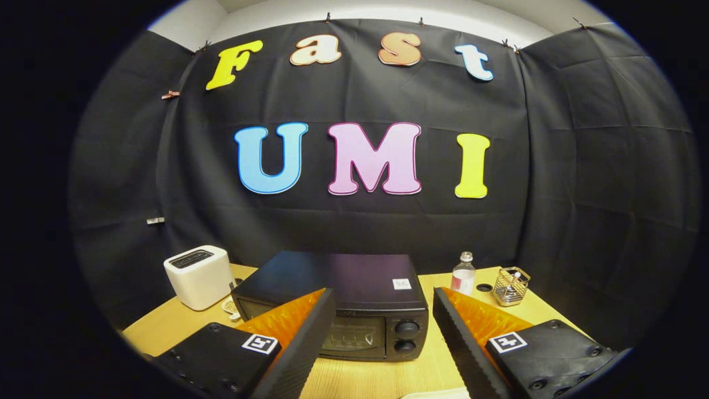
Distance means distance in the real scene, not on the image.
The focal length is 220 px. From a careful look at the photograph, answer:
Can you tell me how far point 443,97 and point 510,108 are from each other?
0.377 meters

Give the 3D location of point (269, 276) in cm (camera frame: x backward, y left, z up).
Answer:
(-37.3, 16.7, -16.6)

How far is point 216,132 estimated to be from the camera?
2.651 ft

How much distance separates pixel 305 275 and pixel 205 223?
28.93 inches

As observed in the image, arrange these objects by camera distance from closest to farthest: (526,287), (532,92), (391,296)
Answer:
(391,296), (526,287), (532,92)

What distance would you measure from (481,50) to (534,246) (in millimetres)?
1210

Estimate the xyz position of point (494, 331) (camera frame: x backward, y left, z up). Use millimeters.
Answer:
(-67, -61, -71)

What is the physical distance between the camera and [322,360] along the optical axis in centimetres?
32.1

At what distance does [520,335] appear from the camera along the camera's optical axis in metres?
0.052

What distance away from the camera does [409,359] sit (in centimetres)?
28.5

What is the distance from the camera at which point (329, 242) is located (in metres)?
0.841

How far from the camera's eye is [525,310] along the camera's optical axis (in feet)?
1.214

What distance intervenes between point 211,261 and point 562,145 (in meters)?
1.419

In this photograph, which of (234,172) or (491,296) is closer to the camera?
(491,296)

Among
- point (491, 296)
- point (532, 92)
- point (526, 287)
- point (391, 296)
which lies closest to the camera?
point (391, 296)

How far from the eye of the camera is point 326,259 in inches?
18.18

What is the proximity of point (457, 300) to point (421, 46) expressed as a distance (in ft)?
3.809

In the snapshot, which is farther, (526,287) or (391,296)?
(526,287)

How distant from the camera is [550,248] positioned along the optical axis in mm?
677

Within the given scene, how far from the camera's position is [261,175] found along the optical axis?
822 millimetres

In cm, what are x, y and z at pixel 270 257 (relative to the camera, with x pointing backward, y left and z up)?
(-84.3, 35.7, -27.2)

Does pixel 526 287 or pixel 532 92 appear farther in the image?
pixel 532 92

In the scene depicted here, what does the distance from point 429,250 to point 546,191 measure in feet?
2.115
